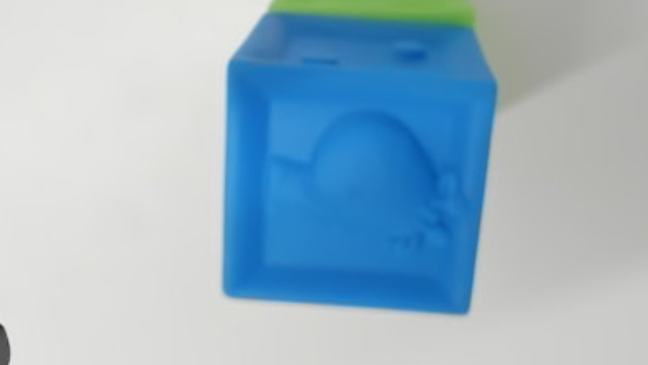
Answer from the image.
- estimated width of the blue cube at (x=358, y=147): 5.3 cm.
